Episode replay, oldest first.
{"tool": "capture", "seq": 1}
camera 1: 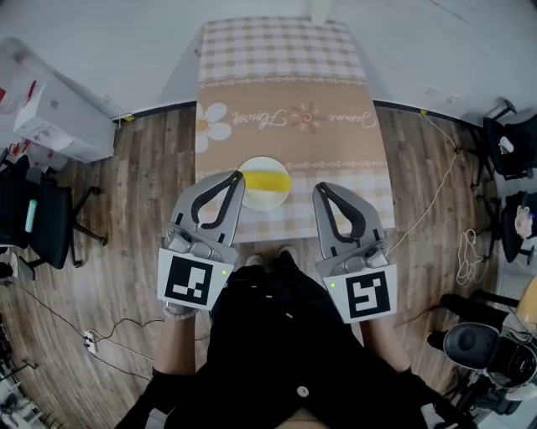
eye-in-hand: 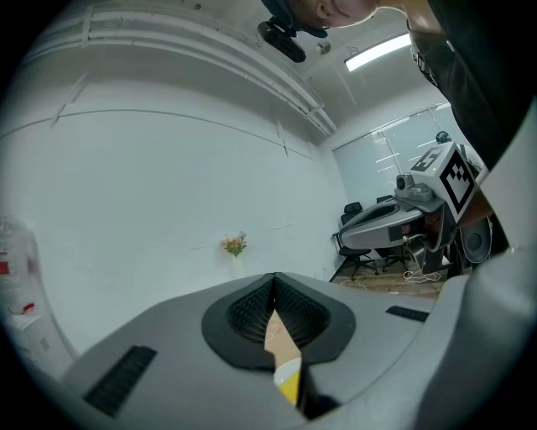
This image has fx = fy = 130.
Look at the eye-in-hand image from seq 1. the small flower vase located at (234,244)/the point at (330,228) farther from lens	The point at (330,228)
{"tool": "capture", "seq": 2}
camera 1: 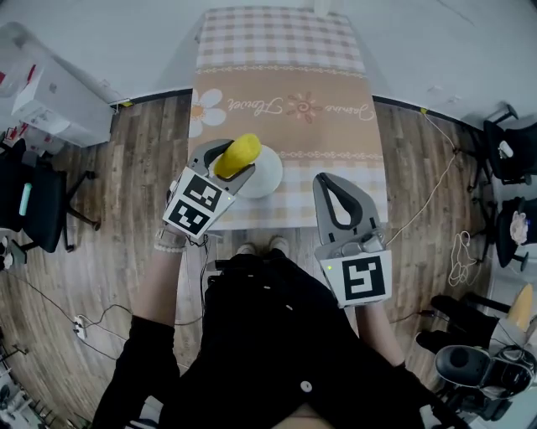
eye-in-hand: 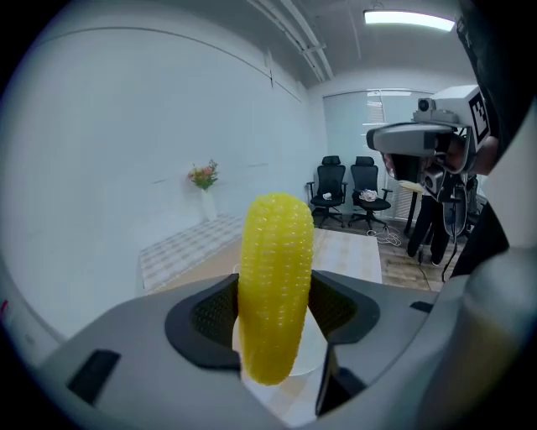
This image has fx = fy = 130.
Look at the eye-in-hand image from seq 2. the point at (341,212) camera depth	2.4 metres
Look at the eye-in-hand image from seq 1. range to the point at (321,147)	2.6 metres
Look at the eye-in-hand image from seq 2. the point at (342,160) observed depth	2.1 metres
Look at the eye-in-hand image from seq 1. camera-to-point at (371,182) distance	2.0 metres
